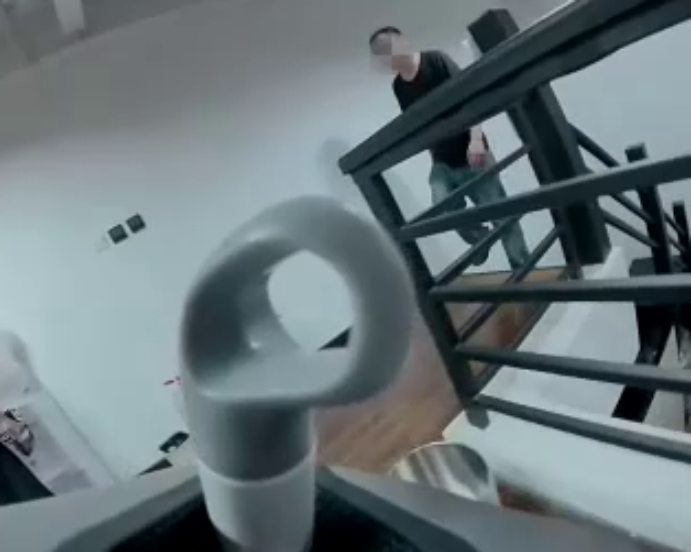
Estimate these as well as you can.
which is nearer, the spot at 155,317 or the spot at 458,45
spot at 155,317
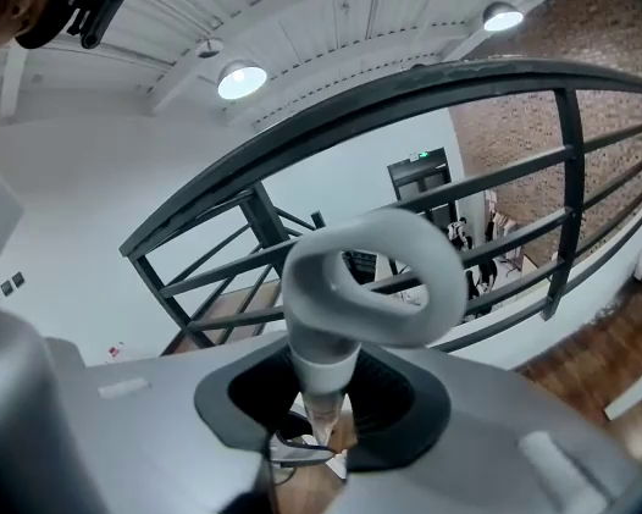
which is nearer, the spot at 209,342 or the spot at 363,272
spot at 209,342
